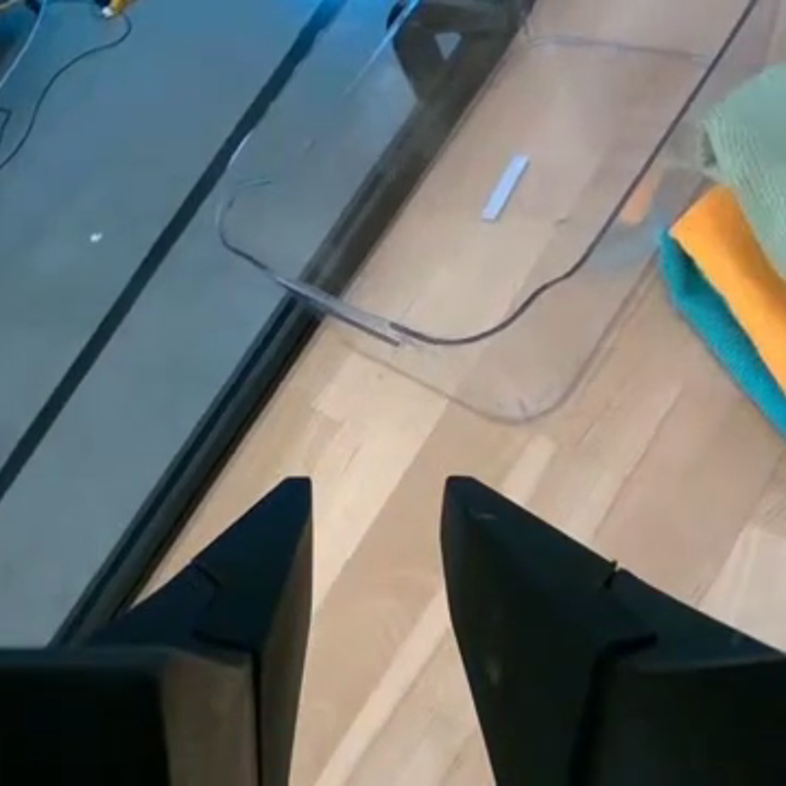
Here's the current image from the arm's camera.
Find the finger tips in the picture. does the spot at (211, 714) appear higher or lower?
In the picture, the spot at (211, 714) appears lower than the finger tips.

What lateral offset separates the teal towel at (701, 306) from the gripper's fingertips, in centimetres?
Estimate: 16.3 centimetres to the right.

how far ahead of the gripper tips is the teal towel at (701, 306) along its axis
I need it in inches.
8.4 inches more.

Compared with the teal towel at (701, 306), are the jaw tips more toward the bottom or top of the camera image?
The jaw tips are nearer the bottom of the camera image than the teal towel at (701, 306).

